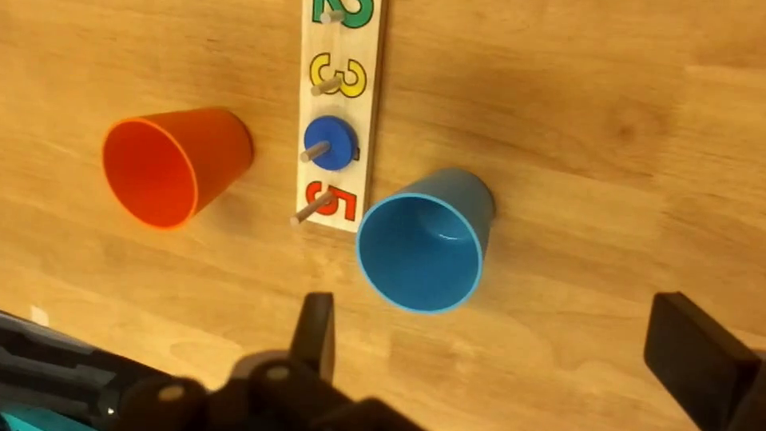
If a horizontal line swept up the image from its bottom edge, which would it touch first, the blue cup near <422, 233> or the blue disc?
The blue cup.
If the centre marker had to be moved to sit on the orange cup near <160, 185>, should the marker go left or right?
Left.
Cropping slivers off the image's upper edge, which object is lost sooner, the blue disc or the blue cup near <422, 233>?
The blue disc.
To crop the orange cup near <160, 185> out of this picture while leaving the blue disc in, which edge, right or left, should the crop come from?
Left.
